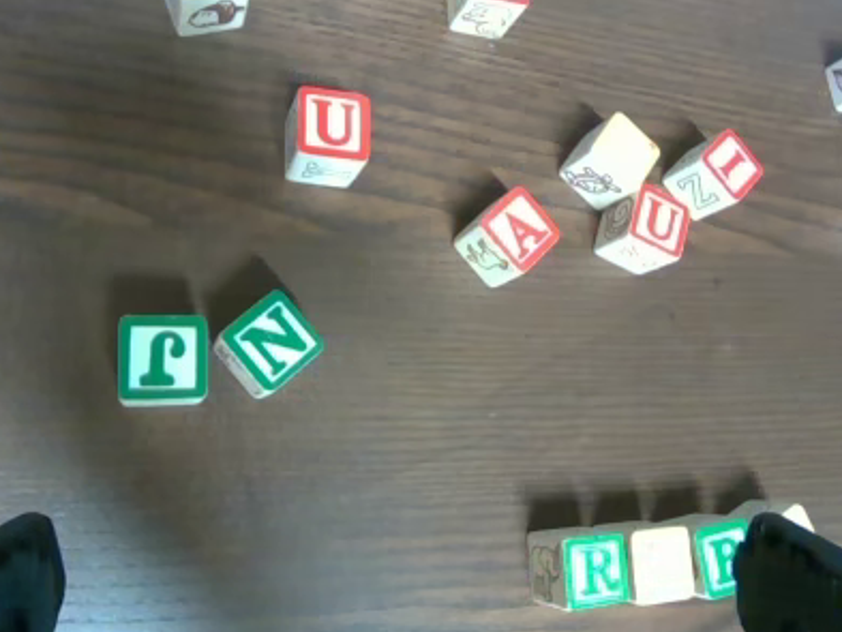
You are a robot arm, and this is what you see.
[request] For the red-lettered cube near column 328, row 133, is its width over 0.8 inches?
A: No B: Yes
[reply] B
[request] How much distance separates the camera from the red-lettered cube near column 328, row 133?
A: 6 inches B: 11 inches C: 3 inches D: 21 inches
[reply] B
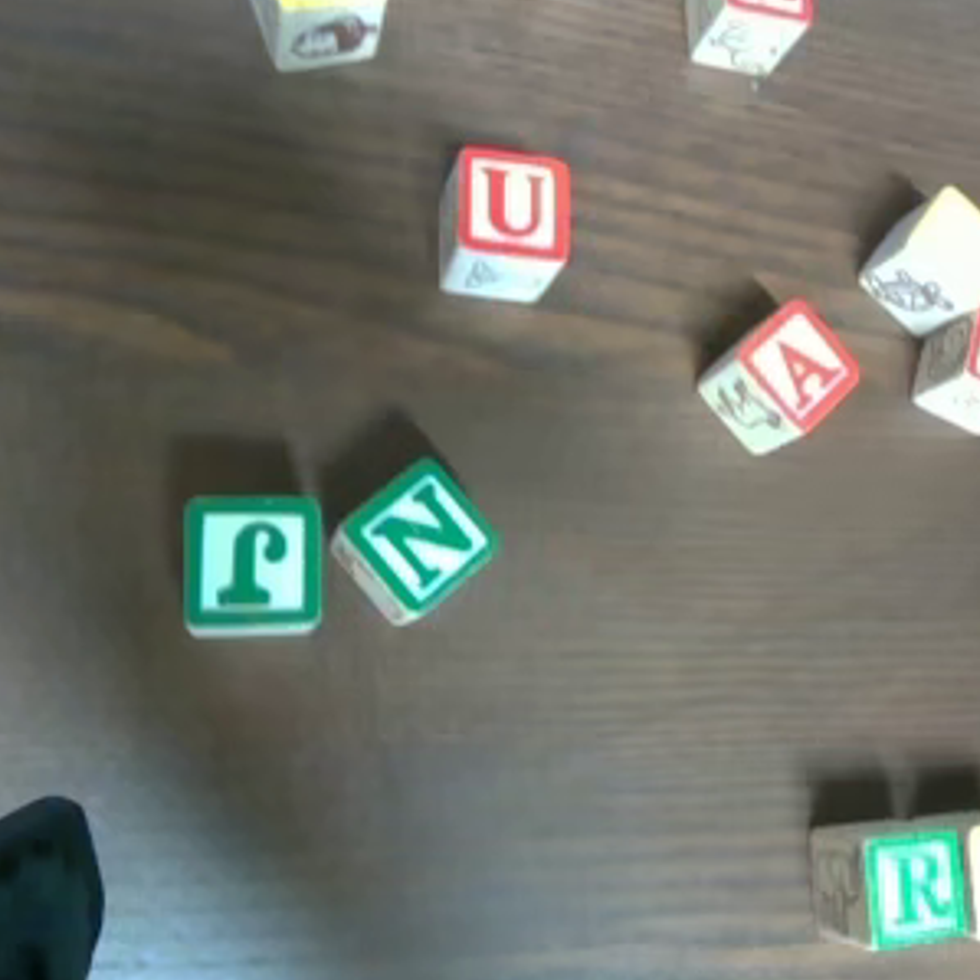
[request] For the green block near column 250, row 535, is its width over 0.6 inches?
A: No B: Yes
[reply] B
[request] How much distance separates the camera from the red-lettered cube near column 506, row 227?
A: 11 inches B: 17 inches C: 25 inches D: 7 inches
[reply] A
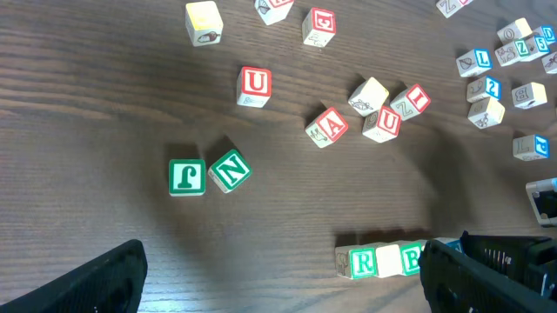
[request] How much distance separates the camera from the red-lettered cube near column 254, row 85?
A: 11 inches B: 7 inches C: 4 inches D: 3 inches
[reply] A
